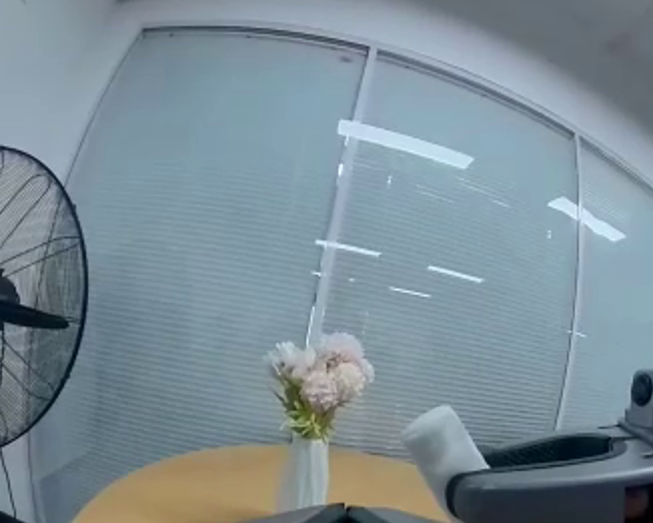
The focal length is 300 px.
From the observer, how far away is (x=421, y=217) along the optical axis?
1137mm

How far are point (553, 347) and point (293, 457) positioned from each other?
1.231 metres

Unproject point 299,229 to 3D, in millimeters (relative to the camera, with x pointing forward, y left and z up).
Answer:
(1093, 94, 113)

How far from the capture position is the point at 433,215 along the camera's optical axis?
1.144 meters

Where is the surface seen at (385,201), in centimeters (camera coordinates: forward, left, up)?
(114.2, -21.5, 22.7)

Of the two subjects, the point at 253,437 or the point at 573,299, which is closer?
the point at 253,437

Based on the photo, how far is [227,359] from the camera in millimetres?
957

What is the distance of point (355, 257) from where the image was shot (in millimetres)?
1076

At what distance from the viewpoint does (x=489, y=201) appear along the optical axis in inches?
46.76

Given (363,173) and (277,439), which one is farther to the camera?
(363,173)

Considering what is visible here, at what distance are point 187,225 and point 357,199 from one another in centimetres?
61.3

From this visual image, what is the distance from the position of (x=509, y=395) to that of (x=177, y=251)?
1.364 meters

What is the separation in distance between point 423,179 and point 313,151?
431 mm

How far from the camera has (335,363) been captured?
0.331 meters

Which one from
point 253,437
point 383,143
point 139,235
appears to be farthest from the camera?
point 383,143

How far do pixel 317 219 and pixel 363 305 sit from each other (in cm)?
34.6

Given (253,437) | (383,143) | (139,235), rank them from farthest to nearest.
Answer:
(383,143), (139,235), (253,437)

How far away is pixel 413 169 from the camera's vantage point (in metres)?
1.190

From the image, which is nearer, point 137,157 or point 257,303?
point 257,303

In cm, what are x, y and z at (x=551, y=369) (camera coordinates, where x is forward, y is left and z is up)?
(102.0, -95.5, -40.6)

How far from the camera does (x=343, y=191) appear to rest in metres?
1.140

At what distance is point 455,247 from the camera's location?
1117 mm

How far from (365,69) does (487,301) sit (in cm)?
112.6
